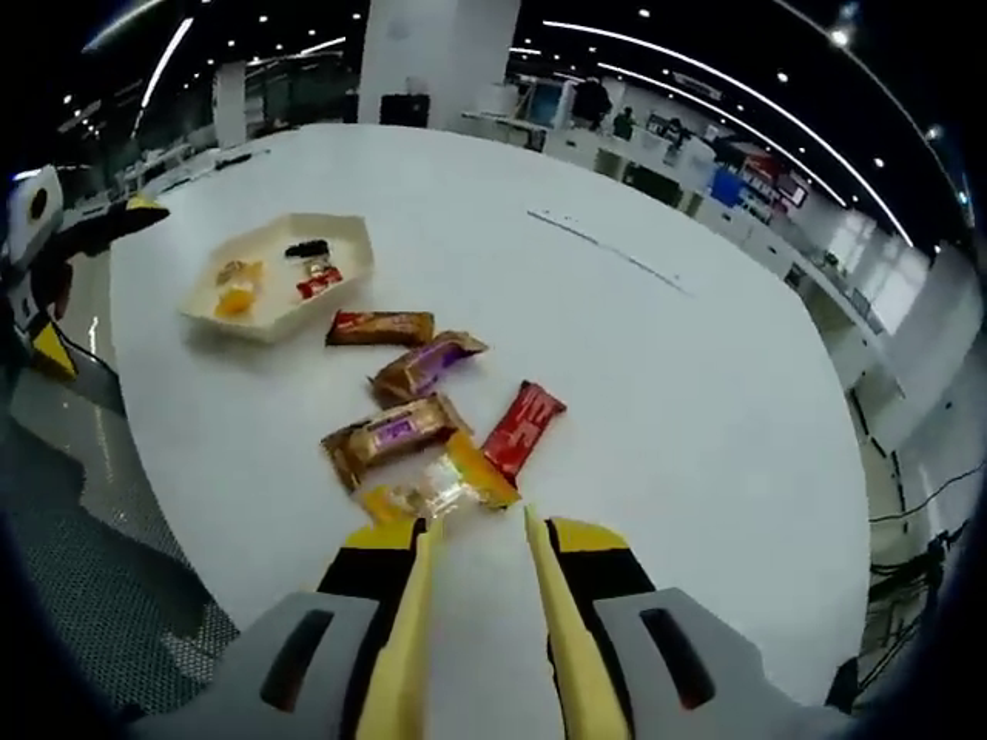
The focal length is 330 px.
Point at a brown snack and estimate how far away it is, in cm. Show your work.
Position in the image: (423, 423)
Endpoints: (382, 411), (404, 454)
Apparent size = sqrt((404 - 382)^2 + (454 - 411)^2) = 48 px
Physical size: about 2.8 cm
Distance from the camera = focal length * physical size / apparent size = 330 * 2.8 / 48 = 19.2 cm
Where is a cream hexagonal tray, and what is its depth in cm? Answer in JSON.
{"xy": [350, 245], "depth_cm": 32.1}
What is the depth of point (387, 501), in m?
0.16
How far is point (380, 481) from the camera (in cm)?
17.8
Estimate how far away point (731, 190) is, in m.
1.48
